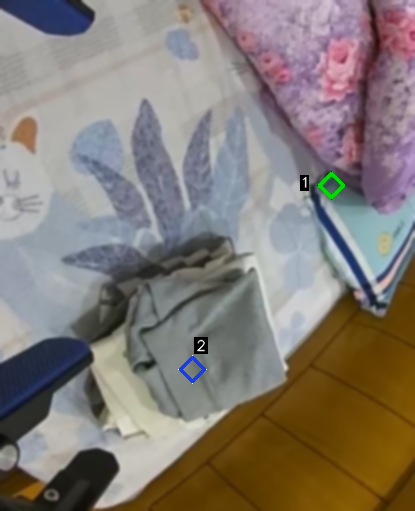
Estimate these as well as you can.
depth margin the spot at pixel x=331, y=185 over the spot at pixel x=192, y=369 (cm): 27
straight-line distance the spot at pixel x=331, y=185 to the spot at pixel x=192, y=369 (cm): 54
